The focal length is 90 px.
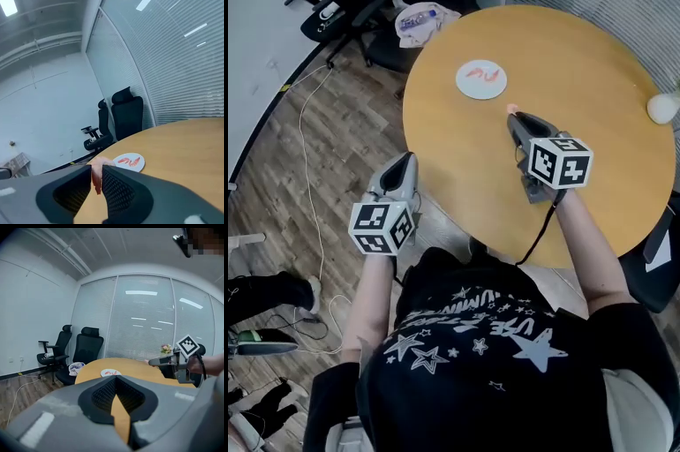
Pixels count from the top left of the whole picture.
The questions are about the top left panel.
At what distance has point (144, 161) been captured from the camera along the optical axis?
32.4 centimetres

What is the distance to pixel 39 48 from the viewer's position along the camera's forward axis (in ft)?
4.127

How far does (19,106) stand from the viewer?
131.6cm

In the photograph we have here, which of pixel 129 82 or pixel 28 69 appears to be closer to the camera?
pixel 129 82

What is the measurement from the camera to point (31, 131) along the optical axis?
140.0 centimetres

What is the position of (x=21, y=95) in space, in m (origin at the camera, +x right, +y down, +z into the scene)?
(-1.985, -0.432, 1.357)

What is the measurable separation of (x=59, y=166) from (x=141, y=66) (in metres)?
2.372

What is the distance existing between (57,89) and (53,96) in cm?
18.5

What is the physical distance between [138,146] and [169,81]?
60.0 centimetres

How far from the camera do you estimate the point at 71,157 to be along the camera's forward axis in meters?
1.709

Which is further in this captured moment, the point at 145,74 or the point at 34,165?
the point at 34,165

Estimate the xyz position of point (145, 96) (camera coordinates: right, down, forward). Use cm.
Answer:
(36.5, -17.4, 96.1)

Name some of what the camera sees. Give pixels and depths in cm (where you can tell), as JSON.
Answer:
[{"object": "plate", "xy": [139, 166], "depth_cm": 30.5}, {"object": "pink shrimp", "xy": [96, 175]}]

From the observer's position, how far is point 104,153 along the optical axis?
0.502 meters

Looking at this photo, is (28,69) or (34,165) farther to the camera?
(28,69)

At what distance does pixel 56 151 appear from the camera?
1581 mm

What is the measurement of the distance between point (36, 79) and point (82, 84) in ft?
3.624

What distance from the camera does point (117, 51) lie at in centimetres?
102.6
